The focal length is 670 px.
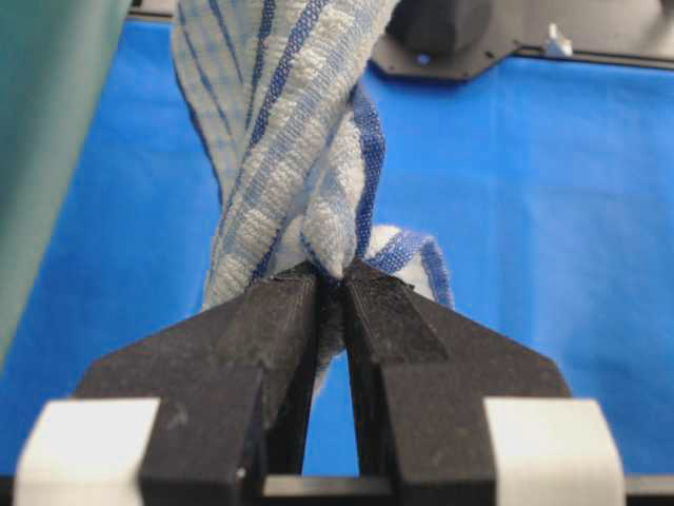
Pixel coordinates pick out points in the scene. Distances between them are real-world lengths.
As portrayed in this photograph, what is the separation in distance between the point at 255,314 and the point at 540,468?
5.8cm

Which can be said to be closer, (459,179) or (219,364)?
(219,364)

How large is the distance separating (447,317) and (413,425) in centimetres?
3.0

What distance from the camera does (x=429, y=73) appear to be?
72.2 cm

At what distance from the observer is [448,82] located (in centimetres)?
73.1

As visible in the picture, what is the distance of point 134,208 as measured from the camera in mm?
672

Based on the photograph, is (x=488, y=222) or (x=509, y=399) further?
(x=488, y=222)

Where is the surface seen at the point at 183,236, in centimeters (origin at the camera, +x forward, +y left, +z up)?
(65.5, 13.8, 1.1)

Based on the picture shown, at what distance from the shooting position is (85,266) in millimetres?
637

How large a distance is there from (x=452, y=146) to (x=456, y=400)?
0.645 meters

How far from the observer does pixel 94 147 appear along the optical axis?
27.97 inches

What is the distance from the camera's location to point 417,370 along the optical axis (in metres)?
0.092

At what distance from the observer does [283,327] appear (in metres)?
0.108

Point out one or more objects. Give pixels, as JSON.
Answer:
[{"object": "towel", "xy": [283, 138]}]

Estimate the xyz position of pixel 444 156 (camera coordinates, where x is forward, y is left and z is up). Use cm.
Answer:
(70.3, -12.6, 9.6)

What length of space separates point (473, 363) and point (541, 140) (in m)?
0.667

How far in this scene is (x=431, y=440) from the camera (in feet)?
0.269
